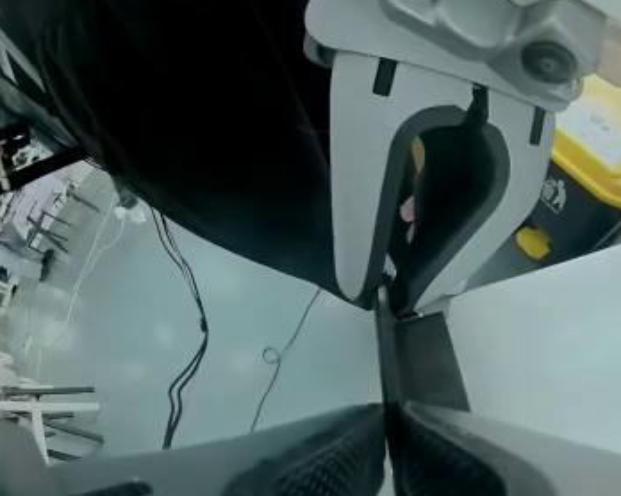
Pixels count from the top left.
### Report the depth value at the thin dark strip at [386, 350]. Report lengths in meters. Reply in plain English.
The depth is 0.117 m.

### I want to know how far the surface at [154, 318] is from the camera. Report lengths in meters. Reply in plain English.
Around 1.428 m.

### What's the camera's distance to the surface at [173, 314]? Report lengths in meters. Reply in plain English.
1.378 m.

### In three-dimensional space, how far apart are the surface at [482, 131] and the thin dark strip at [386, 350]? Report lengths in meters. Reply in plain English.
Close to 0.104 m.

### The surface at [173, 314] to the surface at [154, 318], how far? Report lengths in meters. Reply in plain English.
About 0.157 m apart.

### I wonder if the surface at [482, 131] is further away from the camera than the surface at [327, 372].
no

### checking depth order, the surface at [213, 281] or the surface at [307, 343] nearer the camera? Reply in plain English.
The surface at [307, 343] is closer to the camera.

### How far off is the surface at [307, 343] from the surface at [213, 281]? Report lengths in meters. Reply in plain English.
About 0.634 m apart.

